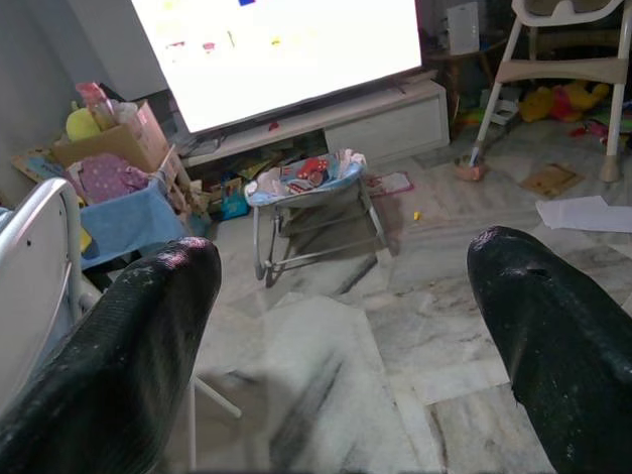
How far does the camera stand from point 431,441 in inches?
34.20

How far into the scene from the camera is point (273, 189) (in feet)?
4.91

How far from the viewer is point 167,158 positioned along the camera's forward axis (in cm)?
159.8

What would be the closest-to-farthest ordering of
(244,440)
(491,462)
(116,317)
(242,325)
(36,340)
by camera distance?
(116,317) → (36,340) → (491,462) → (244,440) → (242,325)

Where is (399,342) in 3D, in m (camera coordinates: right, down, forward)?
(0.222, 0.280, 1.092)

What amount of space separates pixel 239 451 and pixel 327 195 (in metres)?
0.70

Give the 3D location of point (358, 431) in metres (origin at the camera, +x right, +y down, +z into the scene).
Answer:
(0.096, 0.438, 0.927)

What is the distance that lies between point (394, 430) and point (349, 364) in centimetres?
21.2

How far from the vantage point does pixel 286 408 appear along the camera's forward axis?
1020 mm

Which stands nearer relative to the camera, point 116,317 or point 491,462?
point 116,317

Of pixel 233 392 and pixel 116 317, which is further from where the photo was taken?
pixel 233 392

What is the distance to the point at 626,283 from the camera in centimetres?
104.8

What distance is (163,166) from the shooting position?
153.5cm

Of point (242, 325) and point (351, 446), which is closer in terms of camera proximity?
point (351, 446)

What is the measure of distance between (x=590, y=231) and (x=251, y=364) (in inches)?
42.58

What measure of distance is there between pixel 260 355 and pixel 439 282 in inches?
22.31

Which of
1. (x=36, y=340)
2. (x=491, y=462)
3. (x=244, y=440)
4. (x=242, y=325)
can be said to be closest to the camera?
(x=36, y=340)

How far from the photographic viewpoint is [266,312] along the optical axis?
132.1 cm

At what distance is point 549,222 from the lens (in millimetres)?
1312

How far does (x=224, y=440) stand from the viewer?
0.99m

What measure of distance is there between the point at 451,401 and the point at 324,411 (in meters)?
0.29

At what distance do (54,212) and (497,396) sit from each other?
92.8 cm

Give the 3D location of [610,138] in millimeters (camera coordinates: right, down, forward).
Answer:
(1010, -337, 1394)
